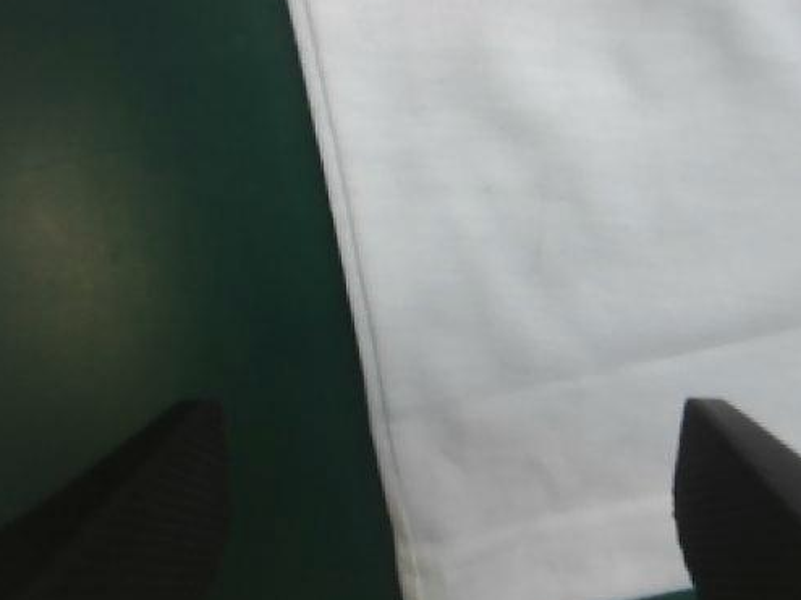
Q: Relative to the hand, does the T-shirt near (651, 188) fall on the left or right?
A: right
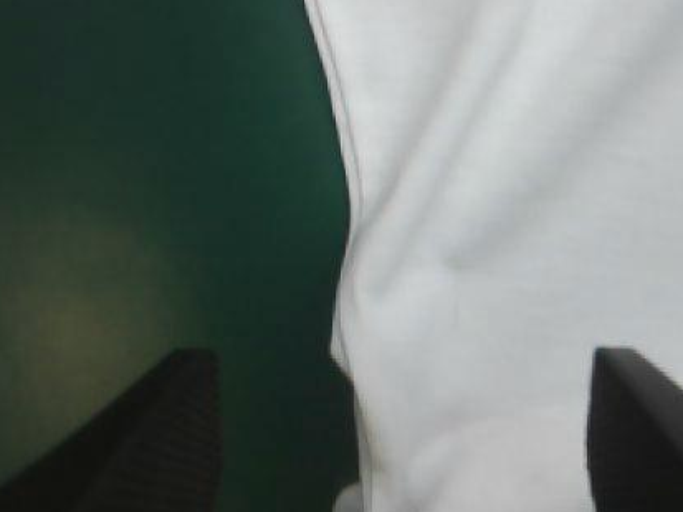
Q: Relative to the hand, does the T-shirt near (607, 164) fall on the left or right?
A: right
